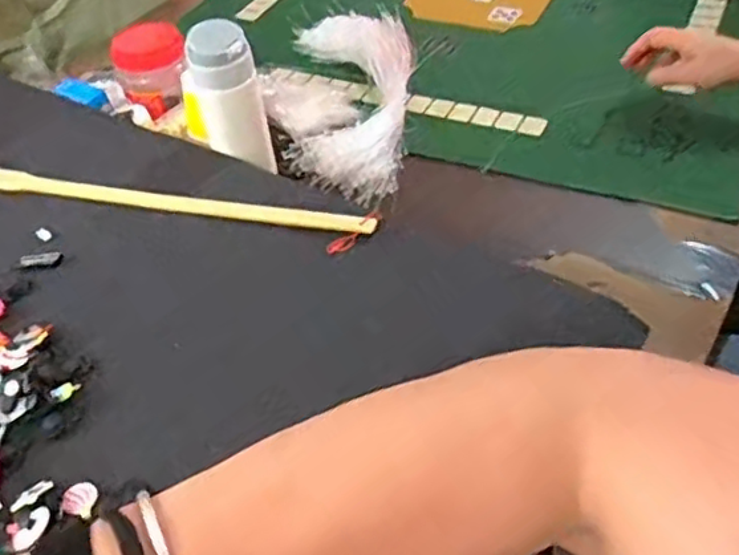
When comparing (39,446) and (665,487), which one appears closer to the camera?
(665,487)

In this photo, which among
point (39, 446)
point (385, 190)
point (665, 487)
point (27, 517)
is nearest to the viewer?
point (665, 487)

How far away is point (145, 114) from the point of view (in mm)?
892

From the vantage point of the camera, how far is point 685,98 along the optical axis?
92.3 centimetres

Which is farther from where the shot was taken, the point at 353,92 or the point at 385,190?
the point at 353,92

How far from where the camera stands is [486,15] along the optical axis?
3.990ft

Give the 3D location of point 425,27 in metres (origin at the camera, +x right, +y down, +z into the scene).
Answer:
(0.089, -0.403, 1.216)

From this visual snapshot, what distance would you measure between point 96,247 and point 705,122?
716mm

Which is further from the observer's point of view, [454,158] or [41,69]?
[41,69]

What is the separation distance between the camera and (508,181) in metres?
0.908

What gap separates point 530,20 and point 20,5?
2.719ft

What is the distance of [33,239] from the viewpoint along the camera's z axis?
681 mm

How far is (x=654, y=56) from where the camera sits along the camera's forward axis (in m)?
0.919

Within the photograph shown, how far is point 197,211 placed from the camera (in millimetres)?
681

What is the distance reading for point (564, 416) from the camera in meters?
0.259

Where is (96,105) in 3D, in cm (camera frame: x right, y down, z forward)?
(-32.3, -20.3, 86.9)

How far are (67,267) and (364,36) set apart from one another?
0.632m

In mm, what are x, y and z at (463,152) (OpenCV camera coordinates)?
(116, -156, 940)

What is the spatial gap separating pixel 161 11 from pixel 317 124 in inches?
20.20

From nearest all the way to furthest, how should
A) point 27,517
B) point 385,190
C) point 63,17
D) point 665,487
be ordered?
point 665,487 < point 27,517 < point 385,190 < point 63,17

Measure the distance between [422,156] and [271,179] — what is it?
0.224 m

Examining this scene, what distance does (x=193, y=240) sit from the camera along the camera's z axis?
66.2 cm

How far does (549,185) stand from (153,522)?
2.419ft
